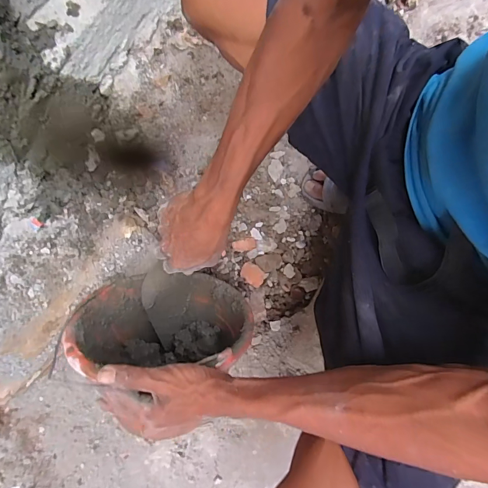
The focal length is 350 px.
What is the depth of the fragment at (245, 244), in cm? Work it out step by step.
Edge pixels: (232, 248), (256, 242)
Actual span ≈ 4.8 cm
Span in the image = sqrt((256 - 232)^2 + (248 - 242)^2) = 25 px
Depth = focal length * actual span / span in the image = 350 * 4.8 / 25 = 67.2 cm
